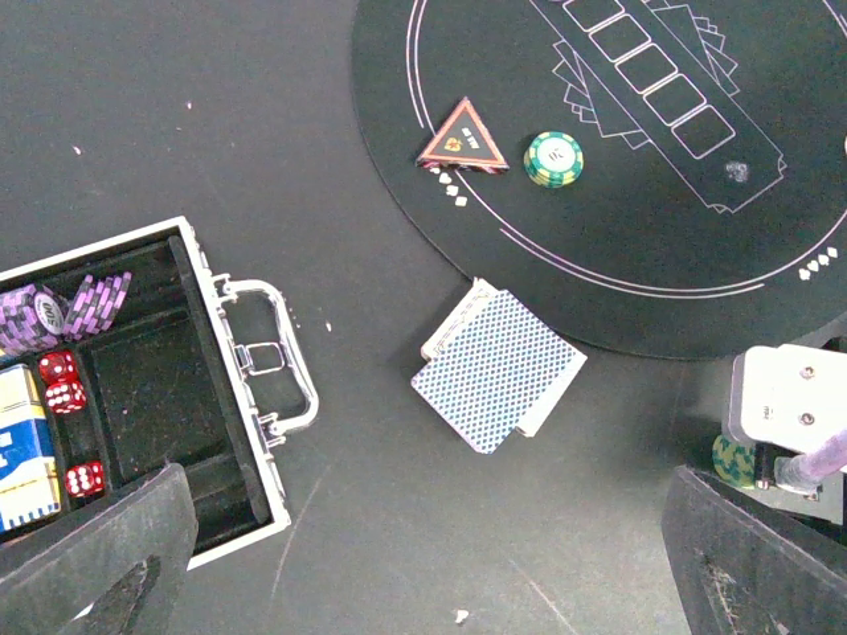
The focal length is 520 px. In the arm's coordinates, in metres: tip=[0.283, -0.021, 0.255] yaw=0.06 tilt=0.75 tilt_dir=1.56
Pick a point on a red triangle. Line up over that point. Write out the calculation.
Red triangle: at (463, 144)
Where the gripper would land: (402, 486)
Offset right in the image ≈ 0.040 m
Offset up in the image ≈ 0.242 m
Image right, in the arm's axes = (cos(yaw), sin(yaw)) = (cos(0.06), sin(0.06)) = (0.998, 0.060)
Image up, in the arm's axes = (-sin(yaw), cos(yaw)) = (-0.060, 0.998)
Move = offset right · image right + offset up · image up = 0.040 · (0.998, 0.060) + 0.242 · (-0.060, 0.998) = (0.025, 0.244) m
Goal = tip + move = (0.283, -0.021) + (0.025, 0.244) = (0.308, 0.223) m
Distance to move = √(0.025² + 0.244²) = 0.245 m
Lined up before the move (within 0.02 m)? 0.245 ≥ 0.02, so no
